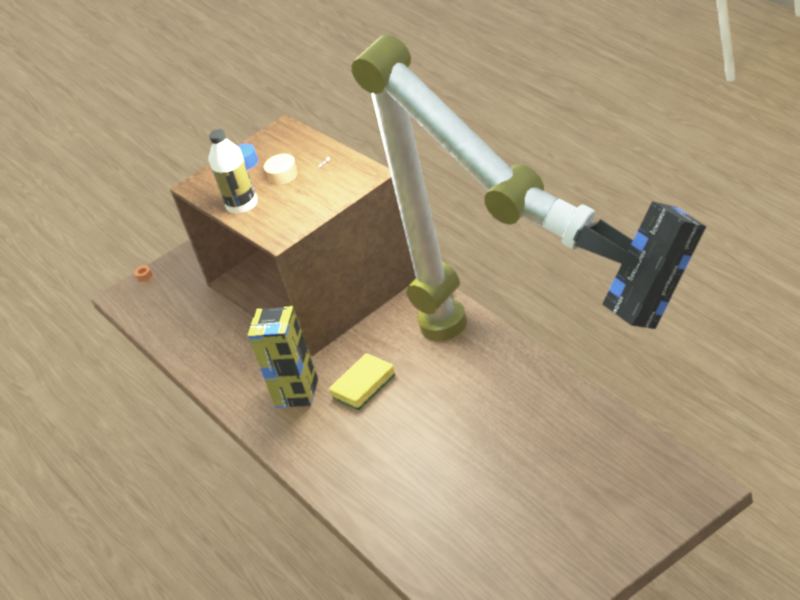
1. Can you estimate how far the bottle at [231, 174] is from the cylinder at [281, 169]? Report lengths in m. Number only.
0.12
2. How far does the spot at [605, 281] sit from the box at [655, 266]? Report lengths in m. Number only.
1.74
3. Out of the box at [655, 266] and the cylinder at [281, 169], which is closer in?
box
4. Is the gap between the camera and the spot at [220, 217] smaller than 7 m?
yes
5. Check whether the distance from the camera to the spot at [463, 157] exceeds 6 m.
no
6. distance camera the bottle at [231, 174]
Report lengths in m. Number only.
3.21
